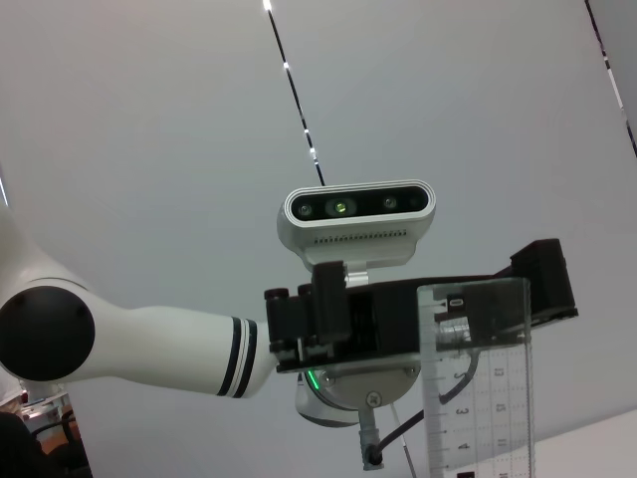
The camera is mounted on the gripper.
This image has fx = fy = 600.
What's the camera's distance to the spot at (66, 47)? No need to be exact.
787 mm.
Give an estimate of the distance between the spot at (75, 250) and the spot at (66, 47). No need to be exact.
263 mm.
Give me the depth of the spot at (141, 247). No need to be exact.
780 mm.
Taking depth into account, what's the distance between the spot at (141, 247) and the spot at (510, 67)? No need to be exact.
530 mm.
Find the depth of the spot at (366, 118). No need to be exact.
791 mm.
